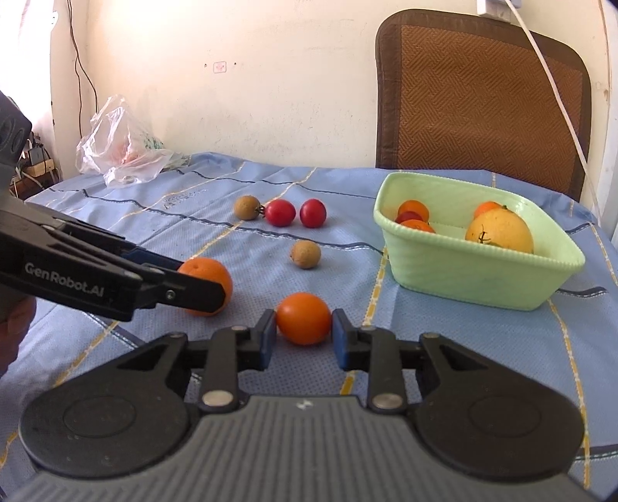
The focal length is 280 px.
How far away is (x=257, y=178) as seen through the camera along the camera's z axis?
1.560 feet

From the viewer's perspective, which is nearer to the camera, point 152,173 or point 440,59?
point 440,59

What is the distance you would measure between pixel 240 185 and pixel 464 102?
1.230ft

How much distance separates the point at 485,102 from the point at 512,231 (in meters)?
0.292

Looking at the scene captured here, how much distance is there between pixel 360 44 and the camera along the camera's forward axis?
0.381 m

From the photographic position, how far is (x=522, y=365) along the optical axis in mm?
129

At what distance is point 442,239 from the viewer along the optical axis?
155 mm

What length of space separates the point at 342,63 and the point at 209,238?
1.194 feet

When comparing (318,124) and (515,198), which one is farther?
(318,124)

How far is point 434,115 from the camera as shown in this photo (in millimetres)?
377

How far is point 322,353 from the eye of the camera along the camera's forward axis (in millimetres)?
154

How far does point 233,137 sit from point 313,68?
0.222 metres

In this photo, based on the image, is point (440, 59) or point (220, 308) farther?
point (440, 59)

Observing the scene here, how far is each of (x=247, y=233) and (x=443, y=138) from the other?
0.332m

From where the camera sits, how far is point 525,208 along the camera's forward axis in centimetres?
24.5

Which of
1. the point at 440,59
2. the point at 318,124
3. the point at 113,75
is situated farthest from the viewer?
the point at 113,75

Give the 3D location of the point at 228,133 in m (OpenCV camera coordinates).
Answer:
(-0.153, -0.241, 0.555)

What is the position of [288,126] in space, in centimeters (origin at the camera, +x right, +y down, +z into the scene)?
(-2.5, -22.5, 50.2)

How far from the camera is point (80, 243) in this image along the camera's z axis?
105 millimetres

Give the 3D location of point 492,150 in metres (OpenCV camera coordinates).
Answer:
(0.298, -0.153, 0.362)

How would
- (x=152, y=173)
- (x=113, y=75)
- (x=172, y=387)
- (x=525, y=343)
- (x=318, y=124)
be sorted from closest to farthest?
(x=172, y=387) → (x=525, y=343) → (x=152, y=173) → (x=318, y=124) → (x=113, y=75)

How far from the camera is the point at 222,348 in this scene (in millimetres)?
82

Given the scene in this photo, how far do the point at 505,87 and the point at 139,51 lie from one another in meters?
0.800
